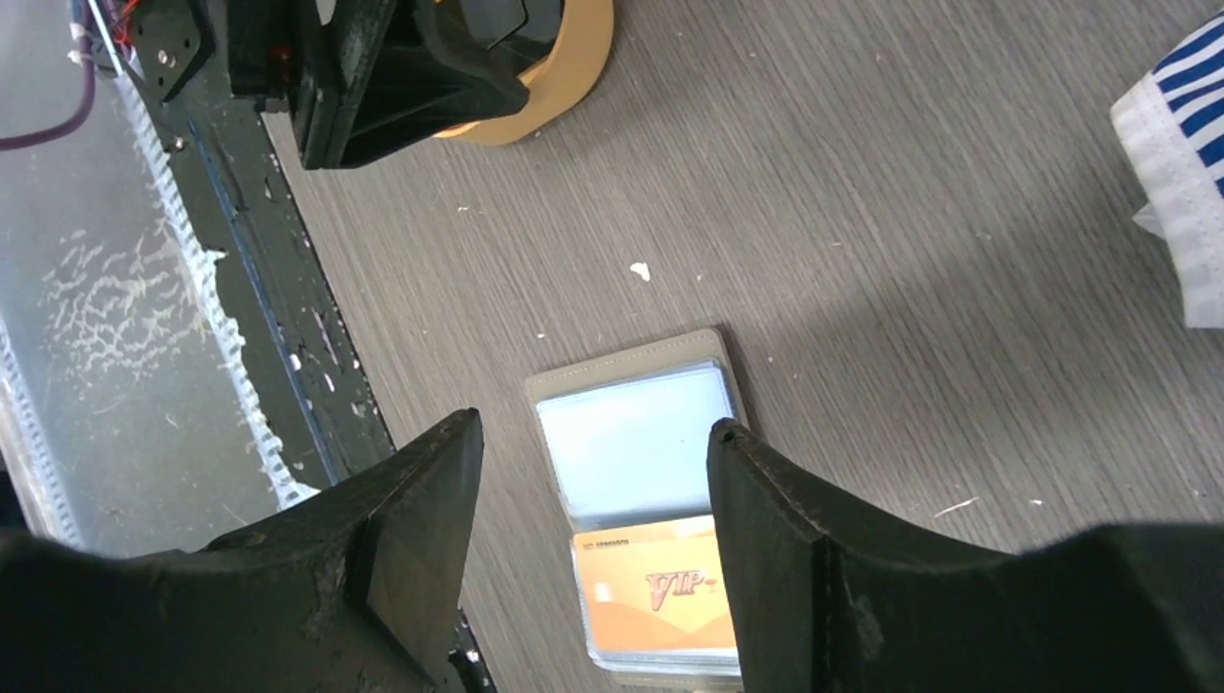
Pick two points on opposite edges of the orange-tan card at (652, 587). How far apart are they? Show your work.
True span ≈ 5.4 cm
Endpoints: (644, 526), (662, 650)
Span in pixels = √((662 − 644)² + (650 − 526)²) = 125 px
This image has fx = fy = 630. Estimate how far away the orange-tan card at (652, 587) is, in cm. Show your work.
Distance from the camera = focal length × true span / span in pixels = 630 × 5.4 / 125 = 27.2 cm
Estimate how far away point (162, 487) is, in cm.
51.0
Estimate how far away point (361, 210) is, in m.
0.357
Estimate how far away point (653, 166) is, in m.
0.266
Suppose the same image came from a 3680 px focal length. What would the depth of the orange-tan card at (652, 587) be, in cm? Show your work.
Distance from the camera = focal length × true span / span in pixels = 3680 × 5.4 / 125 = 159.0 cm
